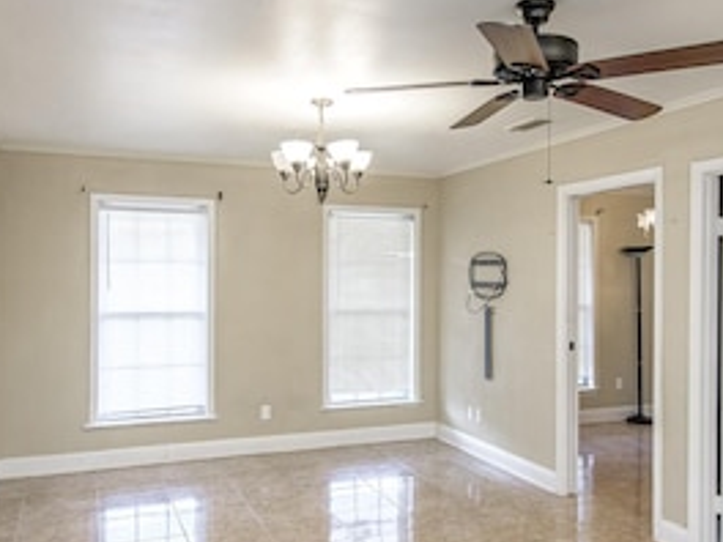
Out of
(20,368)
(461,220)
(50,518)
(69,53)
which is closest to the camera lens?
(69,53)

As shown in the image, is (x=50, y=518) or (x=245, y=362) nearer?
(x=50, y=518)

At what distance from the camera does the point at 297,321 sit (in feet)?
20.8

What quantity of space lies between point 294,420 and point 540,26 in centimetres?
439

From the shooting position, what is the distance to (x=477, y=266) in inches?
243

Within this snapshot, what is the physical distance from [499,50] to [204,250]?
13.7 feet

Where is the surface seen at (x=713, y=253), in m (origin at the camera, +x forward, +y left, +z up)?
(3.89, -1.94, 0.08)

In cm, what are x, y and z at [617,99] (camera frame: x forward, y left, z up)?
(282, -100, 65)

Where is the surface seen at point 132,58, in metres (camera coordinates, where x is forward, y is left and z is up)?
(3.45, 1.05, 0.96)

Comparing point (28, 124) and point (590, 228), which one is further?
point (590, 228)

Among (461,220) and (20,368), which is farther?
(461,220)

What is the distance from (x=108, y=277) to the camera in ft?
19.1

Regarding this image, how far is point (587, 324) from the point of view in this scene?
25.8 feet

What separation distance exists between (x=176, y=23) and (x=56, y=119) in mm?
2103

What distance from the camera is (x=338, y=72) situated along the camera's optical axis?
11.7ft

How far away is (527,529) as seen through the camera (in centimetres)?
429

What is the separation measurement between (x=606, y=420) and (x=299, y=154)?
5.48 m

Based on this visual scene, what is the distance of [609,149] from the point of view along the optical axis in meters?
4.60

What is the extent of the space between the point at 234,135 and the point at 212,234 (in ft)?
3.99

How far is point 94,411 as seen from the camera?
5.69 metres

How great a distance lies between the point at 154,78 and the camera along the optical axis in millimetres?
3760

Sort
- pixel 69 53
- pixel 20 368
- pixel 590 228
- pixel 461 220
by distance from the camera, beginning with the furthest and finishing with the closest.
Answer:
pixel 590 228 → pixel 461 220 → pixel 20 368 → pixel 69 53

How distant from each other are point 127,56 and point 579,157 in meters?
2.96
